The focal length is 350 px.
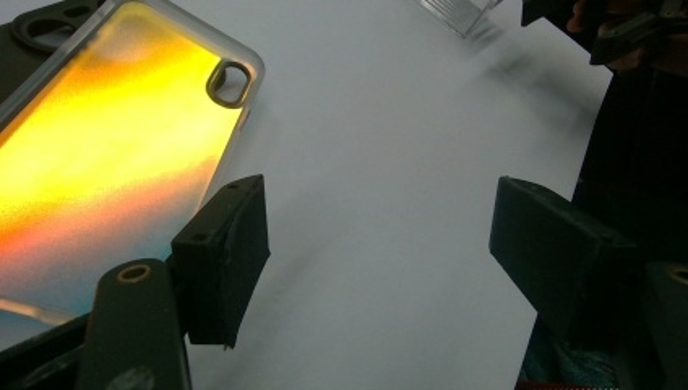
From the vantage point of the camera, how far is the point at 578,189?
0.325 meters

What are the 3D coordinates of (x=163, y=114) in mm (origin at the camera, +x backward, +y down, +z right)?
(-159, -36, -82)

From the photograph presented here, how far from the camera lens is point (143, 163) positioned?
0.147 meters

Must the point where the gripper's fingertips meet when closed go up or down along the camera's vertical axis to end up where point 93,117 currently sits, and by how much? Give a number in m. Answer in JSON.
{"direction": "up", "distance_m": 0.034}

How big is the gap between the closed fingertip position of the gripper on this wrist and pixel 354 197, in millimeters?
81

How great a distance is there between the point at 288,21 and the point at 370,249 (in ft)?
0.580

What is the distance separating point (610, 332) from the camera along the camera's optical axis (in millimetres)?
73

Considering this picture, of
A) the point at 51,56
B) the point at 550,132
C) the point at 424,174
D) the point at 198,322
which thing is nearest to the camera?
the point at 198,322

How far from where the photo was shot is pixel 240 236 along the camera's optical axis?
8.1 centimetres

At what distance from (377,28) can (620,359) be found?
0.286 metres

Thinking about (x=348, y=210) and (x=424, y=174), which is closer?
(x=348, y=210)

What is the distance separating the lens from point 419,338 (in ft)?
0.537

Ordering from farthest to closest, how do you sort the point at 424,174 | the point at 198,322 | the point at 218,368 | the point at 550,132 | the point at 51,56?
the point at 550,132 > the point at 424,174 > the point at 51,56 > the point at 218,368 > the point at 198,322

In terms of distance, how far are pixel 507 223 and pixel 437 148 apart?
0.149m

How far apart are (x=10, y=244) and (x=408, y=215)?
0.170 meters

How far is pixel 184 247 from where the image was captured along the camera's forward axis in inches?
2.61

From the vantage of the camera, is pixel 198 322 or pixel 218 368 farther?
pixel 218 368

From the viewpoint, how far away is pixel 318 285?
0.158 m

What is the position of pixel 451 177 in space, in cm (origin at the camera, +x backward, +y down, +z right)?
(-23.4, -1.2, 7.2)

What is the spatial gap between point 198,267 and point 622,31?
0.314 meters

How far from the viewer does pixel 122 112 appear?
151 mm

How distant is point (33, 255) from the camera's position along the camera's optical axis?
119 mm

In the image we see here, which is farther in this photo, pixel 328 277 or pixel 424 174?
pixel 424 174

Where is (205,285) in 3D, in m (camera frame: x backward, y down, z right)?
(-0.068, 0.017, -0.027)

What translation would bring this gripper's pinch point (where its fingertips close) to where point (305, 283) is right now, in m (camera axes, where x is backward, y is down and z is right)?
(-0.044, 0.037, -0.027)

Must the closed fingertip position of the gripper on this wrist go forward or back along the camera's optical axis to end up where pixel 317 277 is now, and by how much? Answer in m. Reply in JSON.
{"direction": "forward", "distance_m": 0.048}
